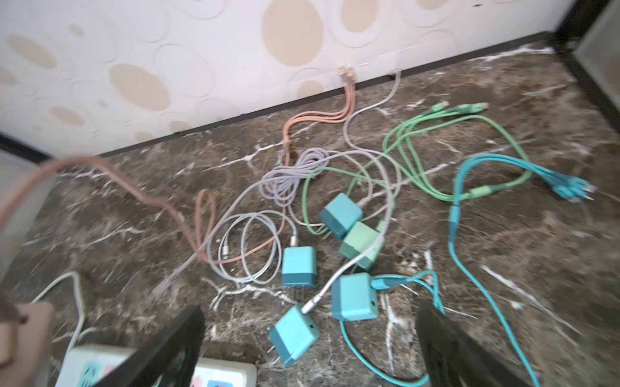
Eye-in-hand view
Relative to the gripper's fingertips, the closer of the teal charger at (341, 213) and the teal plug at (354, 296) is the teal plug.
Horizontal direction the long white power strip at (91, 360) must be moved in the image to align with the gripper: right.
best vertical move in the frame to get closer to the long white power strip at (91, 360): down
